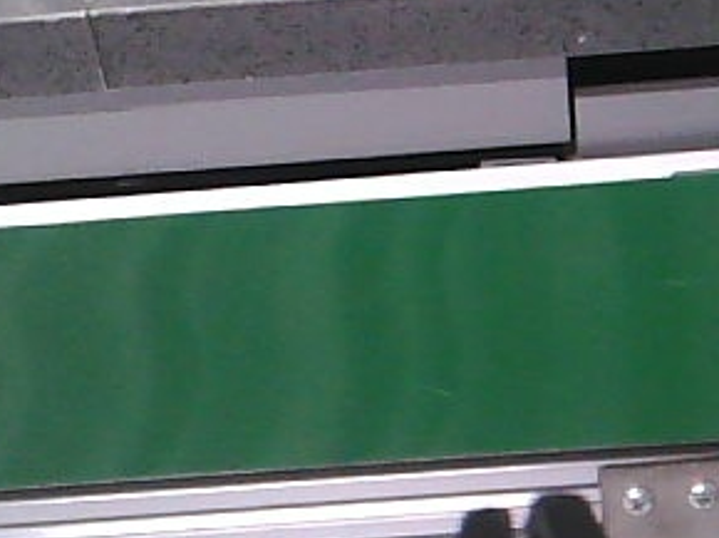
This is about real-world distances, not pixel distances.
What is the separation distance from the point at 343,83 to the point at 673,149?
169mm

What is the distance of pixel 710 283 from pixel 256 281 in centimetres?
14.1

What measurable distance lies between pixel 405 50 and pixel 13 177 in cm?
21.6

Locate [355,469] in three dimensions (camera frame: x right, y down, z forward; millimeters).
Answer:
(-1, 49, 302)

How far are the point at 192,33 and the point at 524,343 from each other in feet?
1.007

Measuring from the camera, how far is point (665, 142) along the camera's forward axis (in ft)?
1.984

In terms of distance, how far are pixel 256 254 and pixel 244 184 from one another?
0.774 ft

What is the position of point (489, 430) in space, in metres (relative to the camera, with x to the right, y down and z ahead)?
(0.033, 0.041, 0.306)

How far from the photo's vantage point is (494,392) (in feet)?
1.048

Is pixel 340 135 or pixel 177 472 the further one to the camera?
pixel 340 135

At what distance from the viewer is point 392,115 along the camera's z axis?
1.992 ft

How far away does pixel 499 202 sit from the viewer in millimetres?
414

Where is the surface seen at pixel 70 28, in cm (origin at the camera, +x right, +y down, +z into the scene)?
(-13.3, -11.2, 59.2)

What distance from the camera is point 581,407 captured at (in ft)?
1.011

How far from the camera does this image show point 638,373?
0.317 m

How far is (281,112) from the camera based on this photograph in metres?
0.612

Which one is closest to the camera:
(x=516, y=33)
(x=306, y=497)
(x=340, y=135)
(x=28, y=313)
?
(x=306, y=497)

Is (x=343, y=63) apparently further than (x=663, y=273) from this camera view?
Yes

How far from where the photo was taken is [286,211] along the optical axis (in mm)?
431

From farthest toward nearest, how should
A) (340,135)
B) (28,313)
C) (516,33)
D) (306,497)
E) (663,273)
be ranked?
1. (340,135)
2. (516,33)
3. (28,313)
4. (663,273)
5. (306,497)

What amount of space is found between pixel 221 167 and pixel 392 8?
5.01 inches

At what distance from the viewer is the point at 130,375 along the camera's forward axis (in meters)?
0.353

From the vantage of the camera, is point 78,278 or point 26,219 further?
point 26,219
